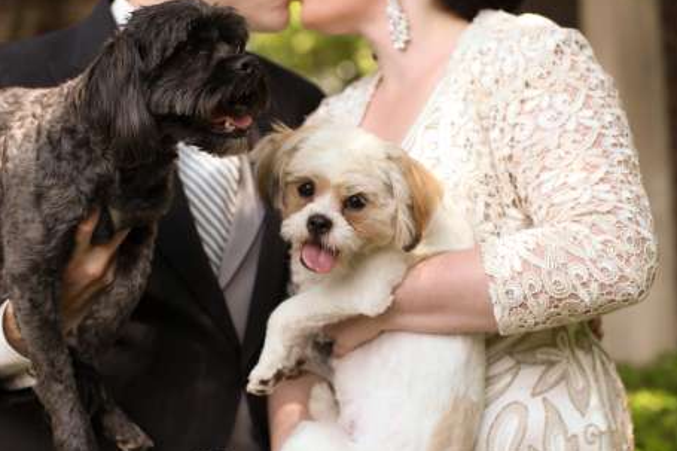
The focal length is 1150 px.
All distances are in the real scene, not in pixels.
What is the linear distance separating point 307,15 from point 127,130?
42.3 inches

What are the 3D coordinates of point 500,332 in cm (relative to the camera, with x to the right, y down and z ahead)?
(36, 24, 254)

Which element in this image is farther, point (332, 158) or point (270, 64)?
point (270, 64)

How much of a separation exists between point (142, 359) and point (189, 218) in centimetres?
37

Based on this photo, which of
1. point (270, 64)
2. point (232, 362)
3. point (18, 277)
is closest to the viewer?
point (18, 277)

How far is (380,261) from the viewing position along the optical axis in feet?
8.83

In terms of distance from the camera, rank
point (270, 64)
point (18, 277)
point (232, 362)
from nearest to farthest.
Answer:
point (18, 277) → point (232, 362) → point (270, 64)

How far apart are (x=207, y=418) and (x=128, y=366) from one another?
0.23 m

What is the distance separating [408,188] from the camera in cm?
260

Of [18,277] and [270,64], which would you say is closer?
[18,277]

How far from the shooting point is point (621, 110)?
106 inches

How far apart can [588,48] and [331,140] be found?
0.65 meters

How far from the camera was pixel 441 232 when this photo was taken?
2707mm

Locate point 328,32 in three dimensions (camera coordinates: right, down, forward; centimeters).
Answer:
(-3, -55, 332)

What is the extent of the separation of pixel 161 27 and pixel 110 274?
0.59 meters

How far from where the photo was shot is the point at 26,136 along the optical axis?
97.6 inches

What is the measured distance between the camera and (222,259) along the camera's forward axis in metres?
2.95

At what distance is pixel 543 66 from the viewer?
268 centimetres

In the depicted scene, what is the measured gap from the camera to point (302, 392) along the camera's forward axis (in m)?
2.89

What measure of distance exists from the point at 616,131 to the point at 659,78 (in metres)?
6.02

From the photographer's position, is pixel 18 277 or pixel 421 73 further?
pixel 421 73

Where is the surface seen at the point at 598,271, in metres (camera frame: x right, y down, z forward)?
(0.56, 0.10, 2.49)

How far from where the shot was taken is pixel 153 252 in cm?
276
